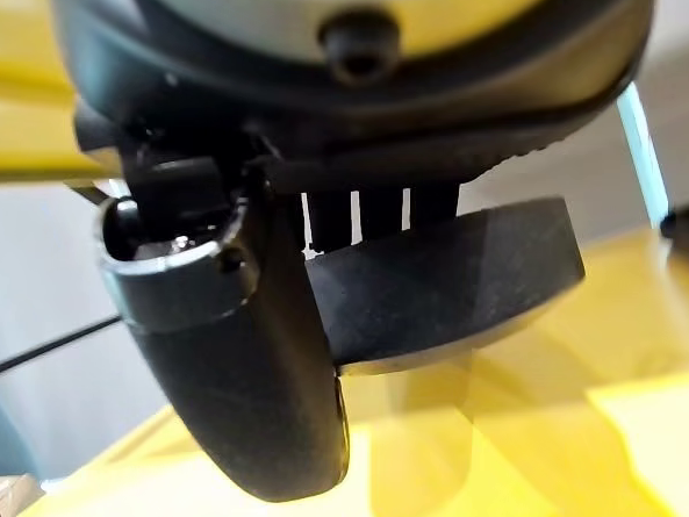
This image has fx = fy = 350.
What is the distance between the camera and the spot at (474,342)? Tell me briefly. Looks like 89 mm.
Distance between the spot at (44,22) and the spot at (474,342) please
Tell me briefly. The distance is about 367 mm.
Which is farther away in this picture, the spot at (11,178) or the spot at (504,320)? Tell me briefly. The spot at (11,178) is the more distant one.
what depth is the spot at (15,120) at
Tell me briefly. That's 353 mm.
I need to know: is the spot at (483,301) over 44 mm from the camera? yes
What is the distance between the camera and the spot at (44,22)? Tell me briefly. It's 264 mm away.
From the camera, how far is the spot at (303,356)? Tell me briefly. I'd estimate 75 mm.
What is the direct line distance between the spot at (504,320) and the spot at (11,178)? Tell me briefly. My estimate is 576 mm.
